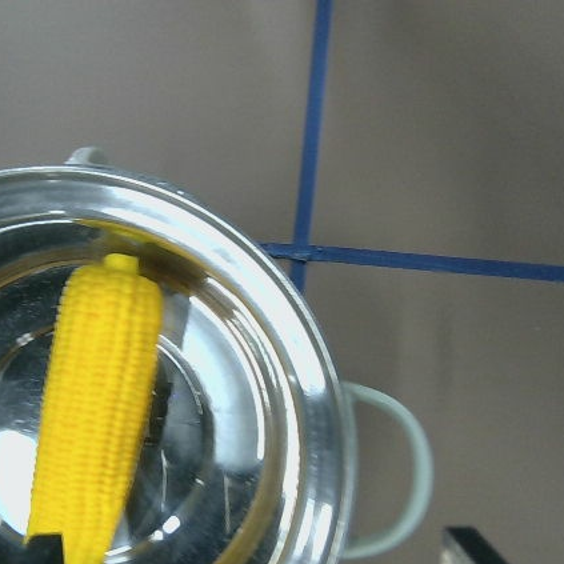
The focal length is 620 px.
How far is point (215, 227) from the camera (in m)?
0.253
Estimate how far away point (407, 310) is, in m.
0.379
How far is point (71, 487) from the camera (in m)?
0.274
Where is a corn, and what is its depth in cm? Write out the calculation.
Position in the image: (100, 376)
Edge pixels: (40, 430), (138, 448)
Apparent size = √((138 − 40)² + (448 − 430)²) = 100 px
Physical size ≈ 4.5 cm
Distance = focal length × physical size ÷ apparent size = 620 × 4.5 ÷ 100 = 27.9 cm
